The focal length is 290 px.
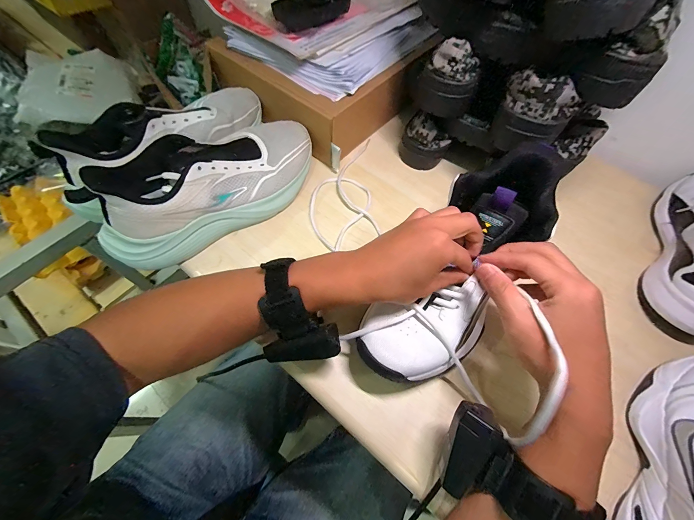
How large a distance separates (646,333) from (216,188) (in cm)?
54.6

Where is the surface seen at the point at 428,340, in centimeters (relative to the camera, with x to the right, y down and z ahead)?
(7.9, 7.8, 28.4)

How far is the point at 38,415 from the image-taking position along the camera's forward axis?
0.210 metres

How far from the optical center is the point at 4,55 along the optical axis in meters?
0.914

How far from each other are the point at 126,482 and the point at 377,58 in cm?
68.7

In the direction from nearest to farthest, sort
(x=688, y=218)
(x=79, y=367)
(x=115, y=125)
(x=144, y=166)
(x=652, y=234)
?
(x=79, y=367), (x=144, y=166), (x=115, y=125), (x=688, y=218), (x=652, y=234)

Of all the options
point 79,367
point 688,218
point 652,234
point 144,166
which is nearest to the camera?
point 79,367

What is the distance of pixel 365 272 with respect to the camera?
0.255 metres

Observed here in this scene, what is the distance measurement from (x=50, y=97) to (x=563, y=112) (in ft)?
3.561

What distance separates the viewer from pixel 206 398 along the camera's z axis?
1.598ft

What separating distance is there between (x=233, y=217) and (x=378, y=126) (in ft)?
0.972

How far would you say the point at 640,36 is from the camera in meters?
0.259

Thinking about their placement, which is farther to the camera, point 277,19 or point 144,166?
point 277,19

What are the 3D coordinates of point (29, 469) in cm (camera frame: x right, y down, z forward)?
(-22.6, 14.9, 20.8)

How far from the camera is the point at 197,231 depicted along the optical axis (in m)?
0.346

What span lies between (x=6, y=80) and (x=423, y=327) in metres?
1.417

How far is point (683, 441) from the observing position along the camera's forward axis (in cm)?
25.5

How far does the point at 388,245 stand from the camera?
25.9 centimetres

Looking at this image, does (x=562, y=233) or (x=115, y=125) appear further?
(x=562, y=233)

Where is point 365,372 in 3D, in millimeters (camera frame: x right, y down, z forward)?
(20, 122, 316)

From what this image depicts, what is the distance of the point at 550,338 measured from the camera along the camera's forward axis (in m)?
0.210

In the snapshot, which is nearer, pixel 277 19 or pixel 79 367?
pixel 79 367

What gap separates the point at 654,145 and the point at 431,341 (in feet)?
1.745
